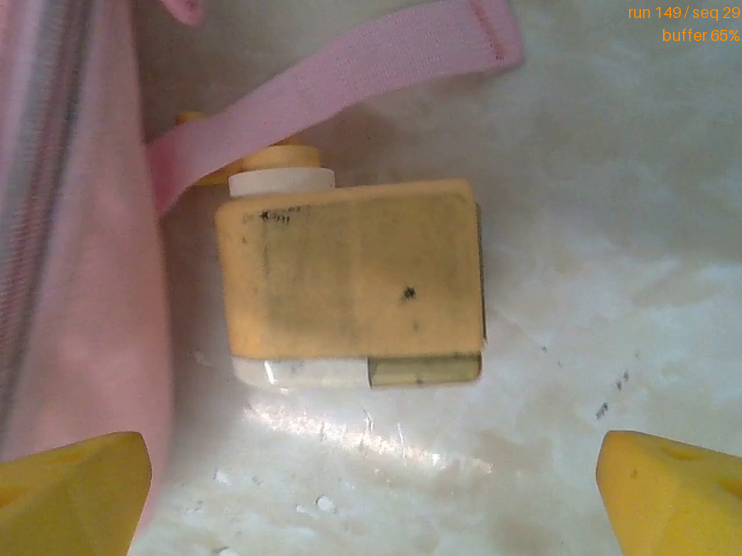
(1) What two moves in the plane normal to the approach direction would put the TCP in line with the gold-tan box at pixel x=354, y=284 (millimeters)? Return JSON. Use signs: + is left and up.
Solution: {"left_mm": 5, "up_mm": 14}
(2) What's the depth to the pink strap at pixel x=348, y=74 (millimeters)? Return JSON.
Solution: {"answer_mm": 168}
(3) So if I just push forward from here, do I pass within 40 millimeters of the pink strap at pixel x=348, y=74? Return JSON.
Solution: {"answer": false}
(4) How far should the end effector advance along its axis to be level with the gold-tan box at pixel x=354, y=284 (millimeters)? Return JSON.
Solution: {"answer_mm": 52}
